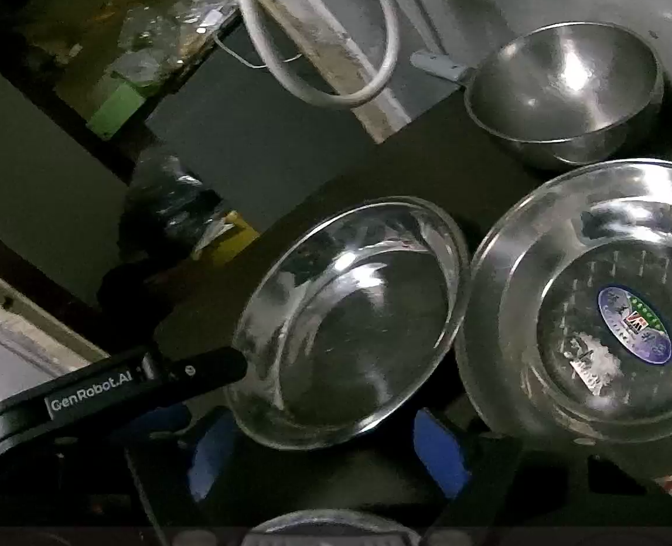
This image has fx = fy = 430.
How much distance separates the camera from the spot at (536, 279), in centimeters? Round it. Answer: approximately 18 centimeters
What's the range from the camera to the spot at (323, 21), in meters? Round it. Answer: approximately 0.55 meters
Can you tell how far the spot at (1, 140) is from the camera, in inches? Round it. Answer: approximately 53 inches
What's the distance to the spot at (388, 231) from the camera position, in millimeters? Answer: approximately 258 millimeters
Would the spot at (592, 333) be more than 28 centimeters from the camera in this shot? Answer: nope
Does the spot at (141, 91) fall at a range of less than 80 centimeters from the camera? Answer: nope
